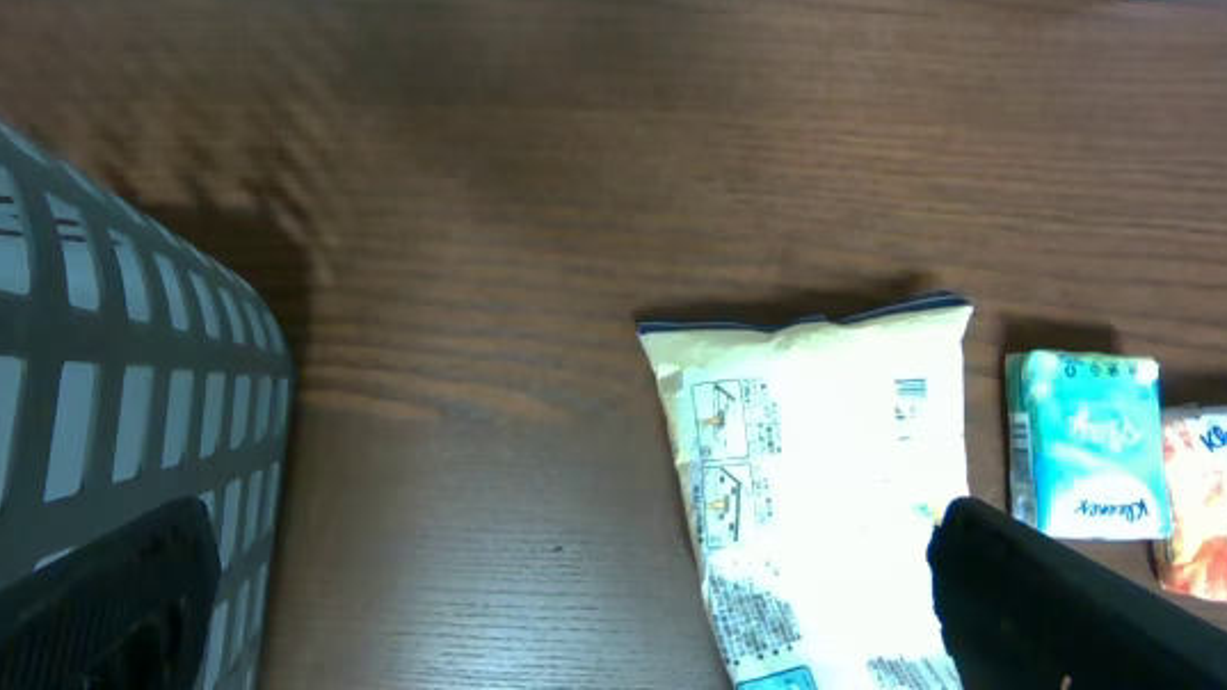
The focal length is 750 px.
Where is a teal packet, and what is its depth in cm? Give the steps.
Pixel: (1088, 469)
Edge pixels: (1084, 355), (1092, 538)
Span in the image = √((1092 − 1084)² + (538 − 355)²) = 183 px
Real span ≈ 7.2 cm
Depth = focal length × real span ÷ span in the image = 750 × 7.2 ÷ 183 = 29.5 cm
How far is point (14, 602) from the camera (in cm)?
7.0
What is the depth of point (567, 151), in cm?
34.0
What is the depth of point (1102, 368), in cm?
29.8
